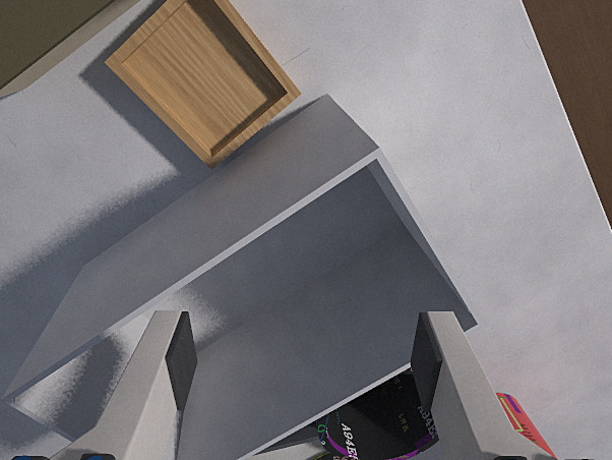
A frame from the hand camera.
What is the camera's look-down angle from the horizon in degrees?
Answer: About 60 degrees.
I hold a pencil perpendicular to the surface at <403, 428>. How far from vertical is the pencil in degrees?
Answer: About 88 degrees.
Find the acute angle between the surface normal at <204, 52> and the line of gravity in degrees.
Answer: About 0 degrees.
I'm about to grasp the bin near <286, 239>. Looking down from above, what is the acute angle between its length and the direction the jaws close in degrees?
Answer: About 34 degrees.
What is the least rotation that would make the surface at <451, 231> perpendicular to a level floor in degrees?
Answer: About 90 degrees.
